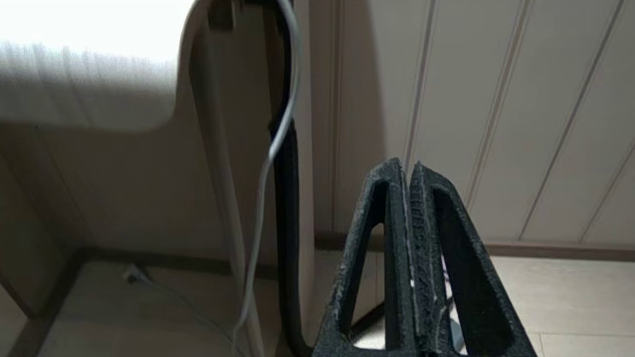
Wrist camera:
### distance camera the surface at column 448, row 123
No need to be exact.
Around 883 mm.

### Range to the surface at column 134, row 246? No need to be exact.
The surface at column 134, row 246 sits about 1099 mm away.

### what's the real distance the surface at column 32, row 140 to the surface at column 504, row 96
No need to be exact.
Somewhere around 734 mm.

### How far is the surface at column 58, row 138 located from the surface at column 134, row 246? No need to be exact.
285 mm or so.

